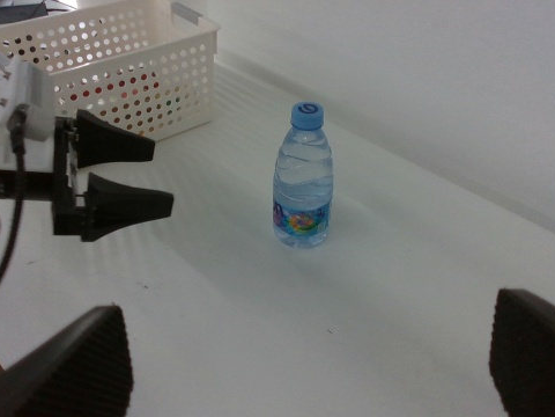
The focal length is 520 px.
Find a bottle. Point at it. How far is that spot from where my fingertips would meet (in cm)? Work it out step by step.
Where the fingertips would meet: at (317, 352), depth ≈ 11.9 cm
Bottle: at (304, 167), depth ≈ 52.0 cm
Ahead = object depth - fingertip depth = 52.0 - 11.9 = 40.1 cm
Right of the fingertips ≈ 1.2 cm
Down from the fingertips ≈ -7.6 cm
Total distance = sqrt(ahead^2 + right^2 + down^2) = sqrt(40.1^2 + 1.2^2 + (-7.6)^2) = 40.8 cm
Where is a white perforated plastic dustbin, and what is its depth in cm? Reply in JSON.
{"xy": [109, 63], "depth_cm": 62.4}
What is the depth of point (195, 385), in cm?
44.2
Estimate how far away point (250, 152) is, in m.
0.707
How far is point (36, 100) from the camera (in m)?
0.365
